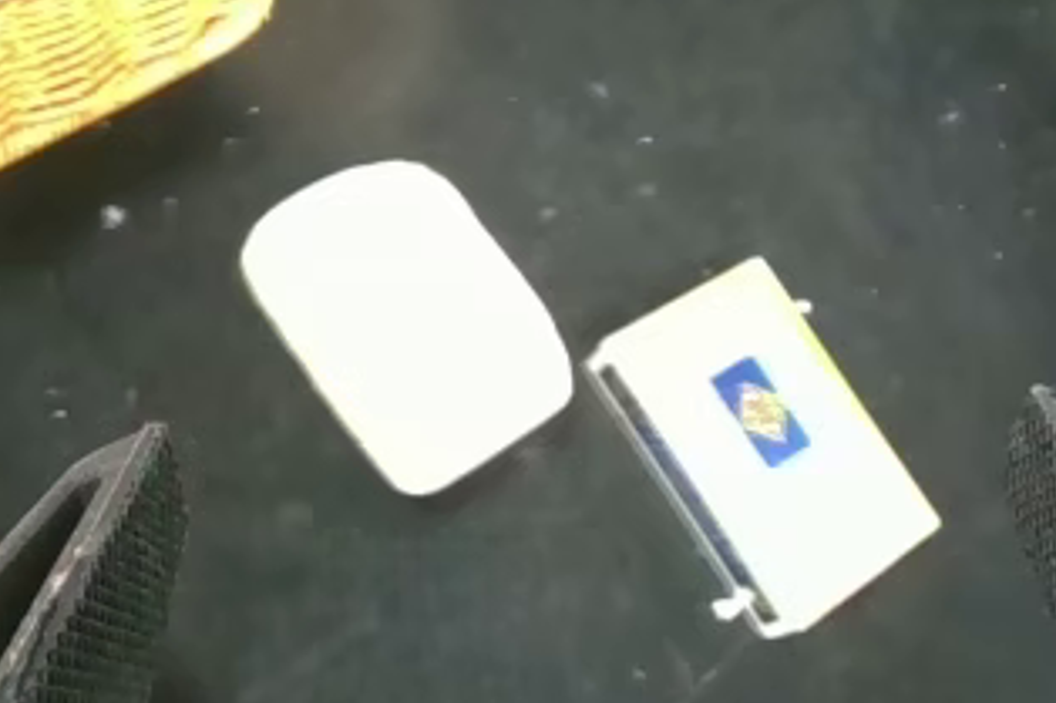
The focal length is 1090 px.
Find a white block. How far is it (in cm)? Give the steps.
Location: (388, 287)
Endpoints: (316, 182), (500, 448)
Apparent size = sqrt((500 - 316)^2 + (448 - 182)^2) = 323 px
True size ≈ 8.5 cm
Depth = focal length * true size / apparent size = 1090 * 8.5 / 323 = 28.7 cm
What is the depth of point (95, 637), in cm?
9.4
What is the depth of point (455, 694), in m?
0.275
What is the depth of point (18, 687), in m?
0.082
